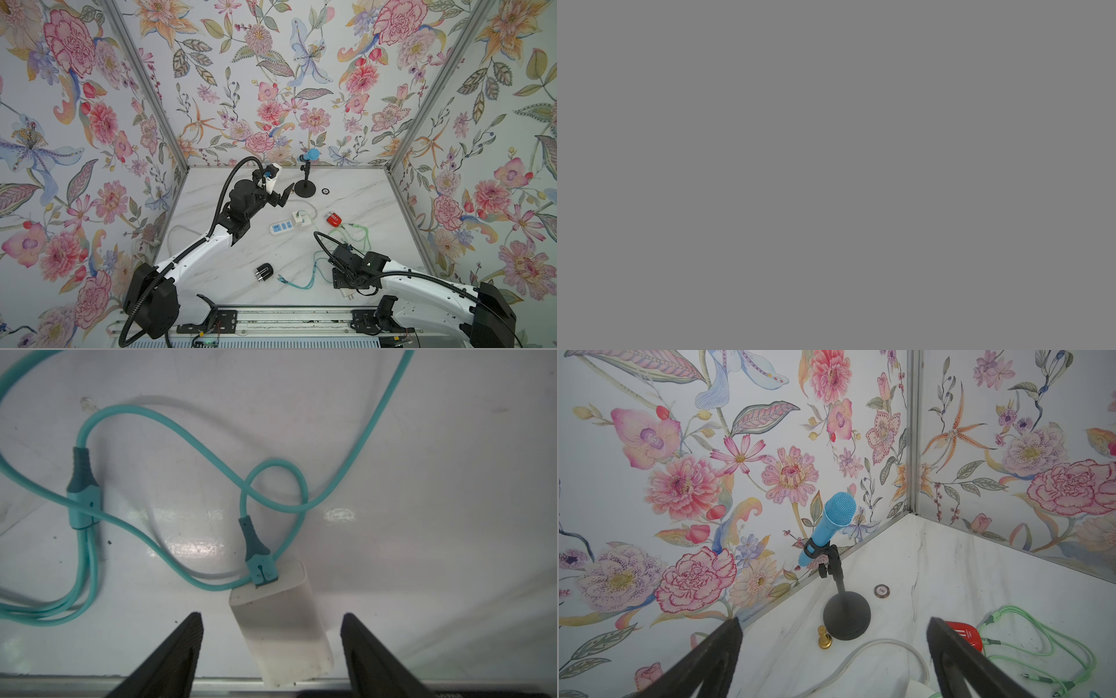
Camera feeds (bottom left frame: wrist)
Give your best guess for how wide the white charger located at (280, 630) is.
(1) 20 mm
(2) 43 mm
(2) 43 mm
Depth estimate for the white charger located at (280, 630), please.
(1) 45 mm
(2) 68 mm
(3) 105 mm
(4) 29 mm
(3) 105 mm
